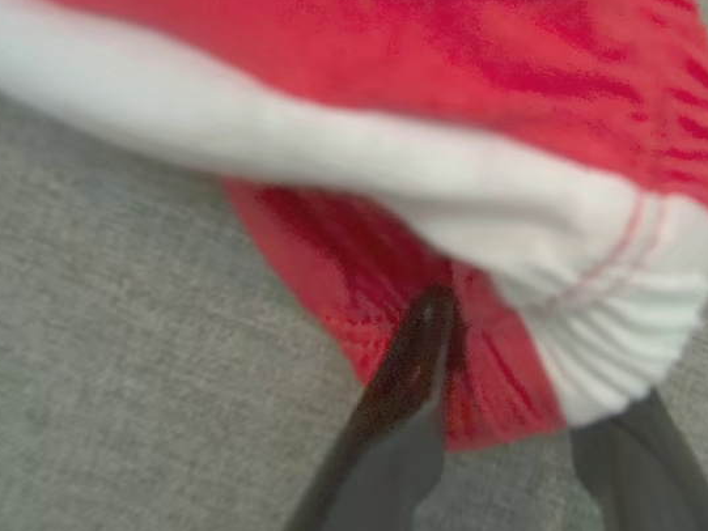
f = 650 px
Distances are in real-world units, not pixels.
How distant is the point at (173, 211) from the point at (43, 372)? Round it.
3 centimetres
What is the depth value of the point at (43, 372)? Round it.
11 centimetres
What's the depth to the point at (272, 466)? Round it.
10 centimetres
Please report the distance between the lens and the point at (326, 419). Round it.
10 centimetres
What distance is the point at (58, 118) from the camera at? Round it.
10 centimetres
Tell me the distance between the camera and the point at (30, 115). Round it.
11 centimetres
